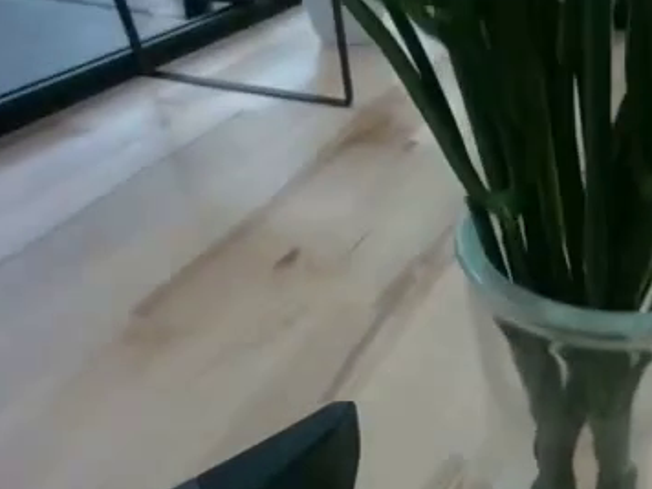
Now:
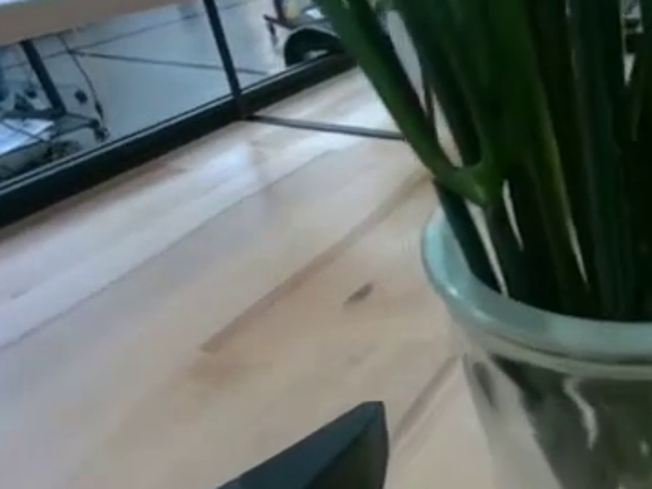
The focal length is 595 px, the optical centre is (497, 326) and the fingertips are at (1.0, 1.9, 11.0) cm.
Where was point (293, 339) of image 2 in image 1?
[224, 304]
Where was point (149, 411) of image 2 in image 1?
[80, 377]
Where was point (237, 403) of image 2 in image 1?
[170, 368]
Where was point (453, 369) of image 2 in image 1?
[381, 327]
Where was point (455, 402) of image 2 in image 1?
[391, 356]
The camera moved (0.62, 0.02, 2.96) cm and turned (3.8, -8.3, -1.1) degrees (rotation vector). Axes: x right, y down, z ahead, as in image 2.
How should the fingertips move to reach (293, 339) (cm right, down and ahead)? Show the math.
In image 1: (224, 304)
Lens distortion: small
Without the rotation = (224, 304) rotated by (-3.8, 8.3, 1.1) degrees = (323, 340)
Shift in x = 323 - 293 = 30 px
Pixels from centre = 323 - 497 = -174 px
Depth = (focal length · move right - pixels from centre · move ahead) / shift = (595 · 0.62 - (-174) · 2.96) / 30 = (368.9 - (-515.04)) / 30 = 883.94 / 30 = 29.5 cm
Right of the camera = (x - centre x) · depth / focal length = (293 - 497) · 29.5 / 595 = -10.1 cm
Down from the camera = (y - centre y) · depth / focal length = (339 - 326) · 29.5 / 595 = 0.6 cm
From the fingertips = (right, down, depth) - fingertips = (-10.1, 0.6, 29.5) - (1.0, 1.9, 11.0) = (-11.1, -1.3, 18.5) cm
If I closed now, would that point be between the fingertips? no
